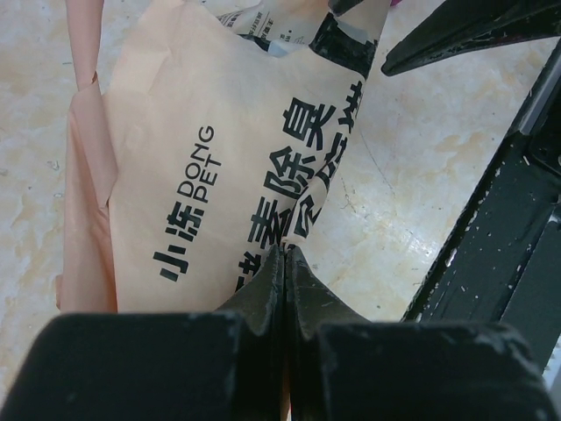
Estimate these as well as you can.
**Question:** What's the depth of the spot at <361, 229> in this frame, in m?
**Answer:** 0.297 meters.

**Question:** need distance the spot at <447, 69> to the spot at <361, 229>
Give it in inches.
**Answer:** 7.1 inches.

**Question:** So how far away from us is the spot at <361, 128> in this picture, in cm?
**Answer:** 31.1 centimeters.

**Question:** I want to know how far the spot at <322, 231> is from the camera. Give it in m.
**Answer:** 0.293 meters.

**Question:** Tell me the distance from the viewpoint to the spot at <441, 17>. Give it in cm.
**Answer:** 15.9 centimeters.

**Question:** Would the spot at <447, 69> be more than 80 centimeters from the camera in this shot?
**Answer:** No.

